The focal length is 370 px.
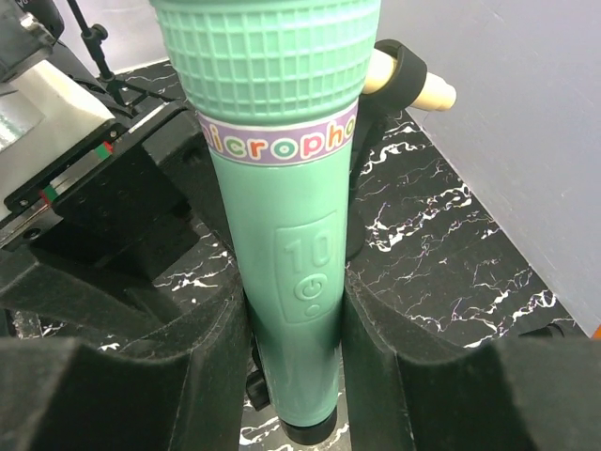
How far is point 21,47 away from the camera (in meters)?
0.09

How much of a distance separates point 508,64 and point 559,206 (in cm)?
21.5

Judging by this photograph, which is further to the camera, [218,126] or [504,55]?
[504,55]

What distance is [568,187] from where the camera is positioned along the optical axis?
19.89 inches

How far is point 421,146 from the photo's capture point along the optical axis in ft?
2.28

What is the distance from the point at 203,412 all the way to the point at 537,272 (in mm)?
676

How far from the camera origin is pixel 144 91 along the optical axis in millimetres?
668

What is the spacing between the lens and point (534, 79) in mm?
490

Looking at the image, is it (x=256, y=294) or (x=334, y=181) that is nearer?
(x=334, y=181)

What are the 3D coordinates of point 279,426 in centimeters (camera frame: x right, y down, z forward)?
(-2.8, 25.3, 47.0)

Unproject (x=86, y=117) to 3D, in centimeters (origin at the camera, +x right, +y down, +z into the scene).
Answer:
(-7.4, -3.8, 12.6)

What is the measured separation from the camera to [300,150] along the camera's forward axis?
0.249ft

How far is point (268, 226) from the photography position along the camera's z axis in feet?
0.29

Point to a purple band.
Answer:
(282, 136)

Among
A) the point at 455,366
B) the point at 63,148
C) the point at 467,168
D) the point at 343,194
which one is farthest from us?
the point at 467,168

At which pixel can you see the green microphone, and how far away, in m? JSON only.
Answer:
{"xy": [291, 235], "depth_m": 0.090}

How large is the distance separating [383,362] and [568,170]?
563 mm

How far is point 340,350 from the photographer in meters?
0.14
